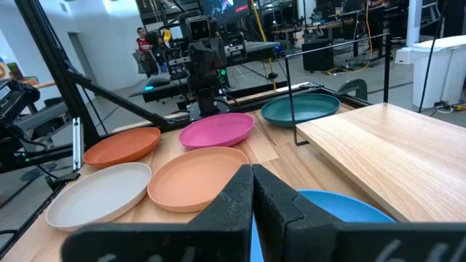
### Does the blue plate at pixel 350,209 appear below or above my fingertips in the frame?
below

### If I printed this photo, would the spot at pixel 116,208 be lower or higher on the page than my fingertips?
lower

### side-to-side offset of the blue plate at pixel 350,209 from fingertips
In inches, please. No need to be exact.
right: 5in

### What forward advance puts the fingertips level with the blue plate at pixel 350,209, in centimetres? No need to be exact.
12cm

